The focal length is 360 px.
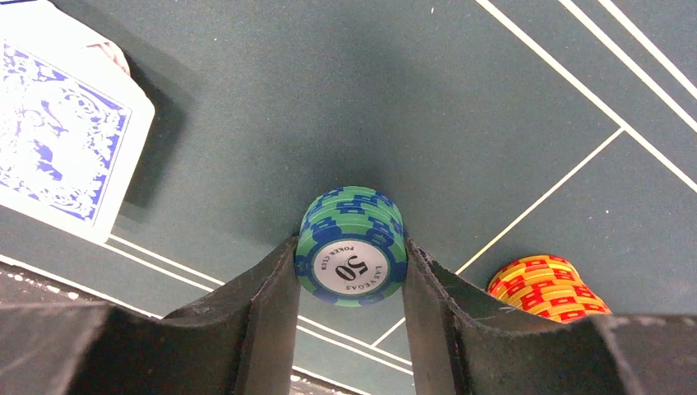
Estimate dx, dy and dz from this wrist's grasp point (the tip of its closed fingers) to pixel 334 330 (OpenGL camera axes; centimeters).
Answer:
(-0.9, -4.0, -3.6)

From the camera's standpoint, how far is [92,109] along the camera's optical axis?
10.2 cm

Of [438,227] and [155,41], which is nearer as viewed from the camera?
[155,41]

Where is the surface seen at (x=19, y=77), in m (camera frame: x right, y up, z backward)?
(-0.092, 0.034, -0.097)

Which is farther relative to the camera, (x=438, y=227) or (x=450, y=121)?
(x=438, y=227)

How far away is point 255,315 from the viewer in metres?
0.075

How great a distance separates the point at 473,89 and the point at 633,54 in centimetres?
4.8

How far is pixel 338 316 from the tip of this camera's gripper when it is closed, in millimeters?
44

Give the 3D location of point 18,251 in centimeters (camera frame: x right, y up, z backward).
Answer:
(-15.1, -2.2, -15.9)

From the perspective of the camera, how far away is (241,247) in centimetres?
15.5

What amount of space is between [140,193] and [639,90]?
0.182 metres

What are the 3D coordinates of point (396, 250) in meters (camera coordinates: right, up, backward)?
(0.014, -0.016, -0.121)

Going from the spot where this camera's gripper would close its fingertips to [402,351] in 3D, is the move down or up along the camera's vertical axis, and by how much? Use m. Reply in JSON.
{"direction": "down", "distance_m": 0.055}

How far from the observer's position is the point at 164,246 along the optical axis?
155mm

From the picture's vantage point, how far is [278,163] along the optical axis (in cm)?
13.1

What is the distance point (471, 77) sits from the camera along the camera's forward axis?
0.113 meters

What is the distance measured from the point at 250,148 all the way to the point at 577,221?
0.131 metres

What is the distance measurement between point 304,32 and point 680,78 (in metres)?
0.119

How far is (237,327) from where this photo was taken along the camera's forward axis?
0.065 meters

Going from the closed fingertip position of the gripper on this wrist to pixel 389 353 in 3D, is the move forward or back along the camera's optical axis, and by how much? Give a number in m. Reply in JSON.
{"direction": "forward", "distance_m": 0.047}

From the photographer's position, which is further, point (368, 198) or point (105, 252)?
point (105, 252)

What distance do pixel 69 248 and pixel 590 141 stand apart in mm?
217

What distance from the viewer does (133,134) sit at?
0.348 ft

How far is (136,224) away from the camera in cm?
14.9

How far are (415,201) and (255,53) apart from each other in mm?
77
